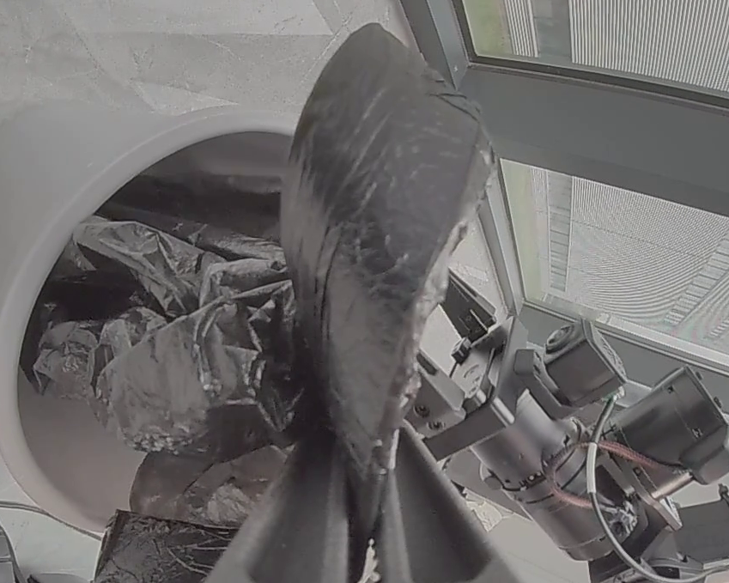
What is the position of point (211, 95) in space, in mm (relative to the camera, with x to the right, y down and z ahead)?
(-153, -189, 397)

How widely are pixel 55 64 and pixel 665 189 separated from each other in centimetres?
74.5

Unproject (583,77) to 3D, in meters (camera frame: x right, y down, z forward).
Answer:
(0.364, -0.332, 0.624)

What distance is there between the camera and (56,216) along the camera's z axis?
0.120 metres

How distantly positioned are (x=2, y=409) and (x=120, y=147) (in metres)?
0.100

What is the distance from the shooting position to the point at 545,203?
3.777 ft

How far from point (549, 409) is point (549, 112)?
56.3cm

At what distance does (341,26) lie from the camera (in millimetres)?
496

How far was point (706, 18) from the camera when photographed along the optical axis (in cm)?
41.8

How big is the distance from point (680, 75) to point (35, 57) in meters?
0.795

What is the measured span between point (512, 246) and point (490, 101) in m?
0.814

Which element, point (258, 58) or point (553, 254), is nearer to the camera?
point (258, 58)

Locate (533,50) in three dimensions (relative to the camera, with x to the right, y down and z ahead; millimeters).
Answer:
(287, -387, 638)

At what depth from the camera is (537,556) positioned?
6.023ft

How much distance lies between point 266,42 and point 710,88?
25.30 inches

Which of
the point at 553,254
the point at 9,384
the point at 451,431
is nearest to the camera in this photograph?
the point at 9,384

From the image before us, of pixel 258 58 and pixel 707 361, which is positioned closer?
pixel 258 58

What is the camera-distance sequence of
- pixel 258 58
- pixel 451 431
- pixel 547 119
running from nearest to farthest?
pixel 451 431 < pixel 258 58 < pixel 547 119

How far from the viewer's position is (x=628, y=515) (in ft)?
0.805

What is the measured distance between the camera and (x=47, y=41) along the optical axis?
0.828 ft

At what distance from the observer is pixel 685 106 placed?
0.550 meters

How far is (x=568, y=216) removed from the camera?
3.818ft
